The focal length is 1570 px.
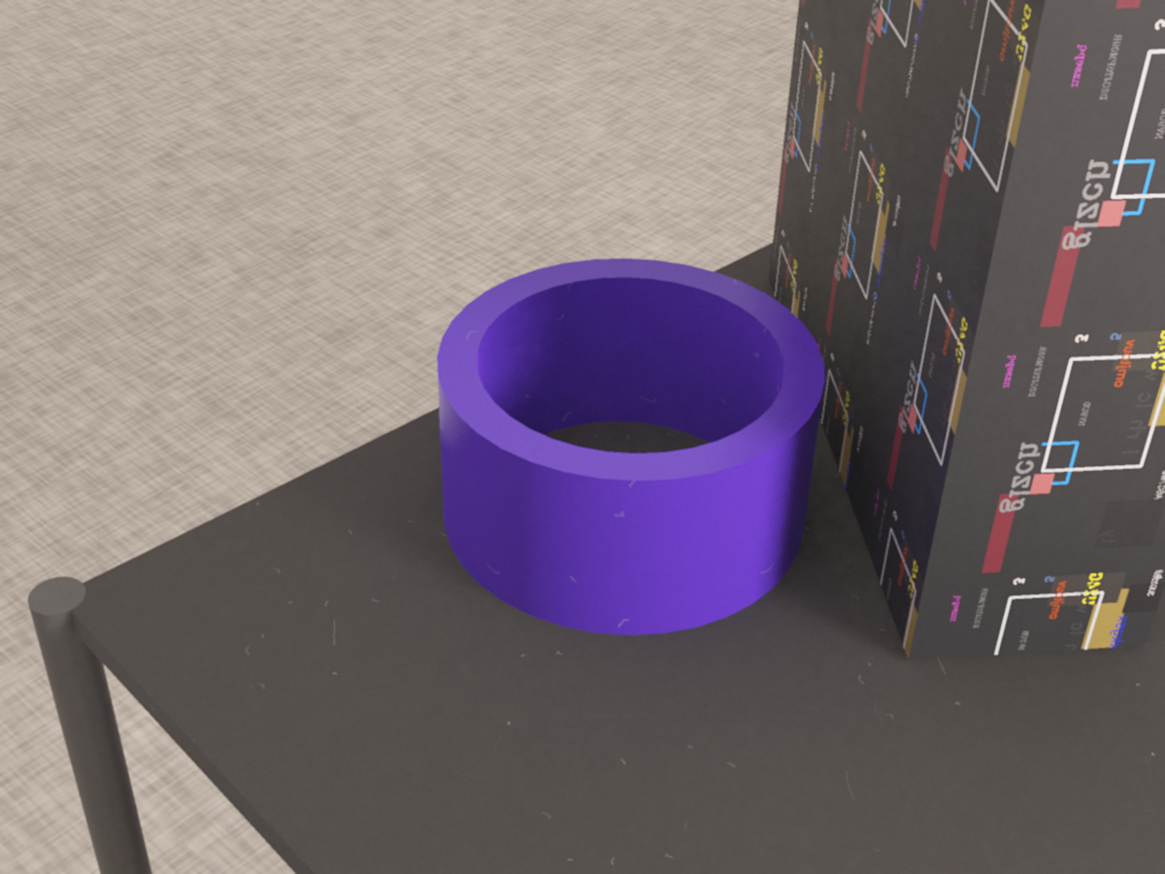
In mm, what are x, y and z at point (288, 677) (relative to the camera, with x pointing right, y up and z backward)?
(-68, -56, -366)

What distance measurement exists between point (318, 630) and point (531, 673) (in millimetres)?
53

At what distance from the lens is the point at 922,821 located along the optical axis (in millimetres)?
337

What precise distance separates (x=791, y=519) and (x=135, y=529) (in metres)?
0.579

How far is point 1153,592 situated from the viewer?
1.209ft

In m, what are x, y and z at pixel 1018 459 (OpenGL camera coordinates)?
(0.094, -0.005, -0.339)

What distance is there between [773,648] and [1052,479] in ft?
0.256

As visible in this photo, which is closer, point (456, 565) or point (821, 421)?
point (456, 565)

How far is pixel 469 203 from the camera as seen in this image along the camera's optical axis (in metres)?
1.181

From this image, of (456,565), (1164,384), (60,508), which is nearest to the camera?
(1164,384)

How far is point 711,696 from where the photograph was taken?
0.364 metres

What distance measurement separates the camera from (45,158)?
1.223 metres

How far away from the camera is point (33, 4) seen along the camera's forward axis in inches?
57.53

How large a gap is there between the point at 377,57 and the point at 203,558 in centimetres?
105.4

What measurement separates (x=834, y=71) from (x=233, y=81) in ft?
3.327

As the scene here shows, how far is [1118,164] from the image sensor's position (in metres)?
0.296

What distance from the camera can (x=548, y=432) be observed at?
44.2 centimetres

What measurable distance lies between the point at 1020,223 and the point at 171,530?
66.4 cm

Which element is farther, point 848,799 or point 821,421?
point 821,421

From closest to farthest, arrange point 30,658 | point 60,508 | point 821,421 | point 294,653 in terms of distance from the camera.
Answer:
1. point 294,653
2. point 821,421
3. point 30,658
4. point 60,508

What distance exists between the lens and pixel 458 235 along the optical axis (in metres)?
1.143

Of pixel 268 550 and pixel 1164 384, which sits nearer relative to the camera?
pixel 1164 384

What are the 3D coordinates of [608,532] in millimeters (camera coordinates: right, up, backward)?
(6, -22, -360)
